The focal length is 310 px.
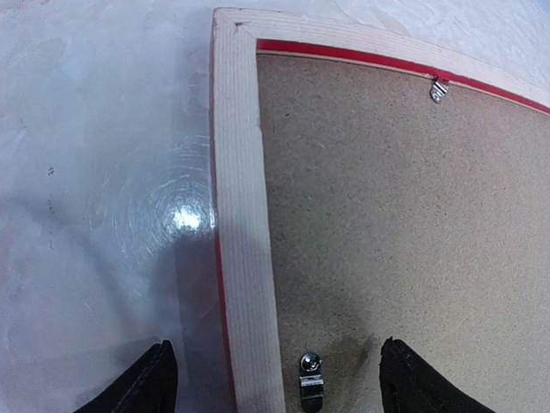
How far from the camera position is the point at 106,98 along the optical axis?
0.105 metres

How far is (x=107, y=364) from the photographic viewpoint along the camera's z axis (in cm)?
9.1

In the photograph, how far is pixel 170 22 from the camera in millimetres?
117

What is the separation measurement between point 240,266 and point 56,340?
0.250 feet

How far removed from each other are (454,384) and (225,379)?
0.114 m

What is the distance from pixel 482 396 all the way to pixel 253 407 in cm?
14.1

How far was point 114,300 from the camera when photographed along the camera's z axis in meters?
0.096

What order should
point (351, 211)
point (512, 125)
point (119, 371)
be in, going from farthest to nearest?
point (512, 125) > point (351, 211) > point (119, 371)

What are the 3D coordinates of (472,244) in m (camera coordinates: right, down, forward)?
(0.100, 0.019, 0.136)

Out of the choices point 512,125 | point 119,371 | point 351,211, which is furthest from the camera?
point 512,125

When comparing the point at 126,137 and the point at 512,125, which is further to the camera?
the point at 512,125

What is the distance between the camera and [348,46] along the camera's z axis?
0.118 m

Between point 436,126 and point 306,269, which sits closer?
point 306,269

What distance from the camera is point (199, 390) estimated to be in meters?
0.098

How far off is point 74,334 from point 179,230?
0.056 metres

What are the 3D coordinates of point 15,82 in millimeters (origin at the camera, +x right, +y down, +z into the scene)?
(-113, -54, 95)

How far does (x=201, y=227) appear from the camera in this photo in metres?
0.108

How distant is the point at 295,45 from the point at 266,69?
0.016m

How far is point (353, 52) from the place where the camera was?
12.1 cm

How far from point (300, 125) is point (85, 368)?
125 mm

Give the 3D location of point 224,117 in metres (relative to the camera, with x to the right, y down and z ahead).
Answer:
(-0.016, -0.028, 0.097)

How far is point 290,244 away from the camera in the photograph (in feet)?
0.371

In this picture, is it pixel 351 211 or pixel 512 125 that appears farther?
pixel 512 125
